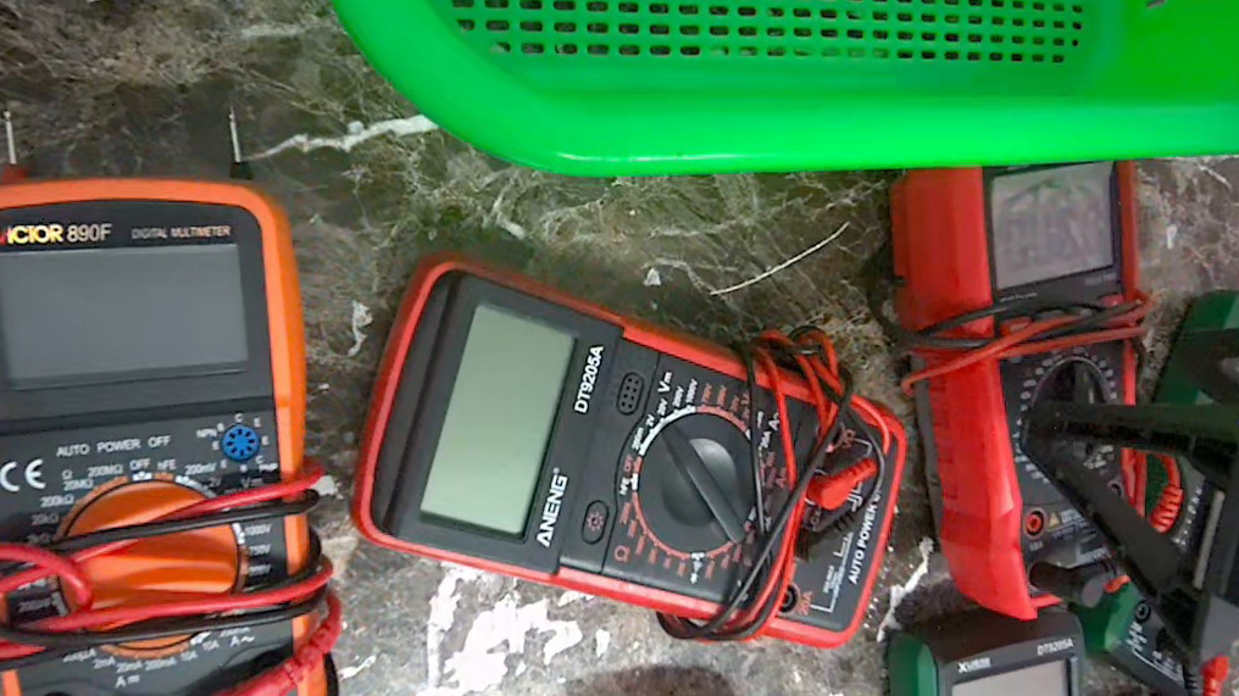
Input: Can I get the width of the red multimeter seen at column 576, row 450?
Output: 83 mm.
Input: how far away is the red multimeter seen at column 576, row 450 from the orange multimeter seen at column 121, row 318
Output: 129 mm.
Input: real length of the red multimeter seen at column 576, row 450?
Output: 183 mm.
Input: Quick one: depth of the orange multimeter seen at column 121, row 318?
Output: 206 mm.
